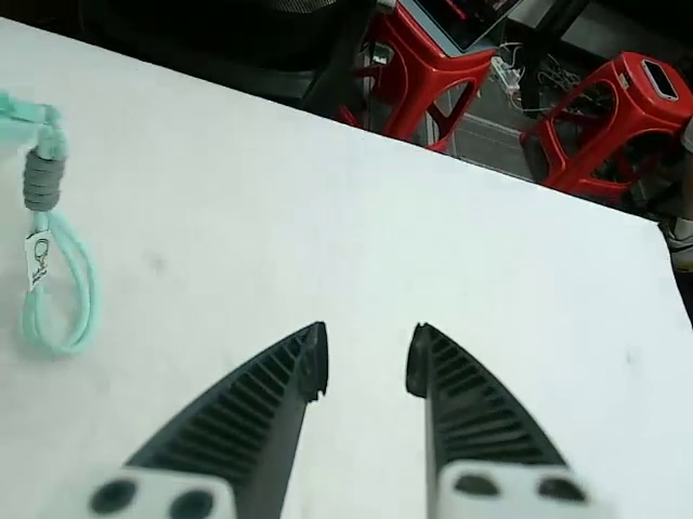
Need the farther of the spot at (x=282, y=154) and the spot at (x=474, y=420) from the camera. spot at (x=282, y=154)
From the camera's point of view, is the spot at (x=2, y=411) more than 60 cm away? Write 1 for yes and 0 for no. 0
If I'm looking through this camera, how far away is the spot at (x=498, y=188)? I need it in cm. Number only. 50.8
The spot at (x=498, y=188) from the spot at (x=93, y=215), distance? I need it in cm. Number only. 37.2
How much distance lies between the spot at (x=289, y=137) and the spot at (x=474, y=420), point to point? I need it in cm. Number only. 38.5
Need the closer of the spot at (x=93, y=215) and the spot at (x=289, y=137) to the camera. spot at (x=93, y=215)
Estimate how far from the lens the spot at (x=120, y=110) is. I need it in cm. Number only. 39.3
